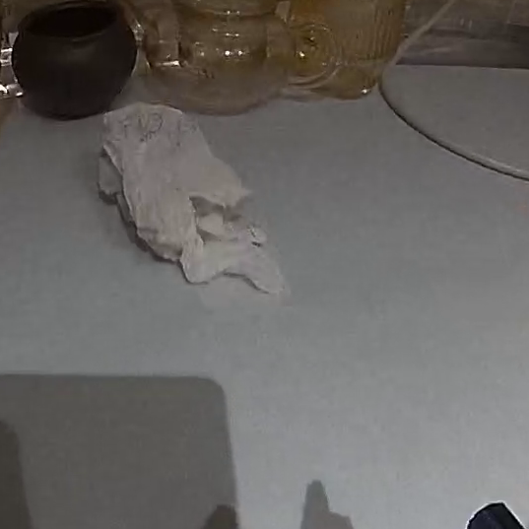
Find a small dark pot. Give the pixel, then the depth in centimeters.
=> (x=73, y=59), 30 cm
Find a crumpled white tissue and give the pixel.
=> (x=188, y=209)
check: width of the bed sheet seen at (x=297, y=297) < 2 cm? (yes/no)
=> Not in the image.
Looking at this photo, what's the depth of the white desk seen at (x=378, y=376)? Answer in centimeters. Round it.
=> 24 cm.
